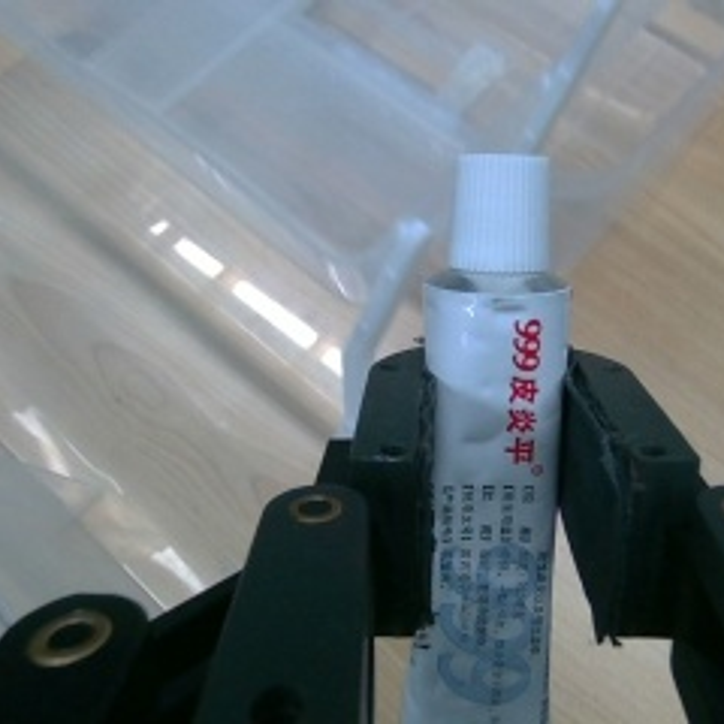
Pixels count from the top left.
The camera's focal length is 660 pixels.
- Compared with 3 cm, is the ribbed white plastic cap near [502, 203] narrower?
(a) No
(b) Yes
- (b) Yes
- Down or up in the picture: which way must the tube go to end up at the ribbed white plastic cap near [502, 203]?
(a) up
(b) down
- (a) up
- Centring the tube horizontally in the frame: does it need to travel right or left?
(a) right
(b) left
- (b) left
